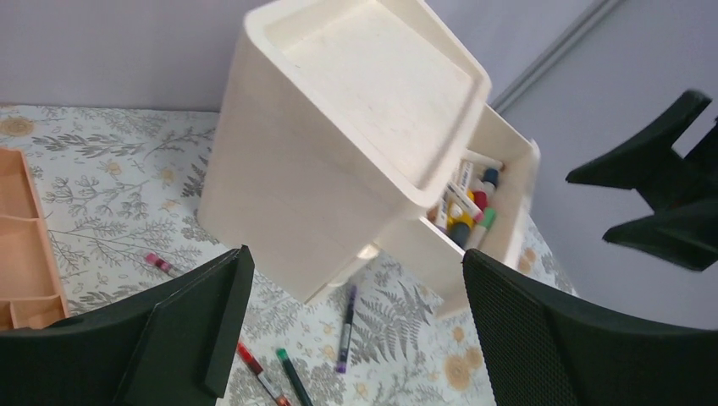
Question: Looking at this image, which object is farther from the gripper's fingertips: the purple pen @ column 345, row 342 or the drawer @ column 412, row 240? Format: JSON
Answer: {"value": "purple pen"}

Question: In the photo, is the peach organiser @ column 33, row 304 right or left of the purple pen @ column 345, row 342? Format: JSON
Answer: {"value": "left"}

Question: Direction check: does moving the peach organiser @ column 33, row 304 to the marker @ column 292, row 375 mean going left or right in the image? Format: JSON
Answer: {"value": "right"}

Question: Along the gripper's pointing axis, does a displacement of 0.02 meters leave the fingertips short of the plane level with the marker @ column 292, row 375? Format: JSON
Answer: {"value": true}

Question: which direction in depth does the purple pen @ column 345, row 342 travel to get to the peach organiser @ column 33, row 304: farther from the camera or closer to it? Format: JSON
Answer: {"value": "closer"}

Question: For reaching the marker @ column 292, row 375, does the drawer @ column 412, row 240 go up or down in the picture? Format: JSON
Answer: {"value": "down"}

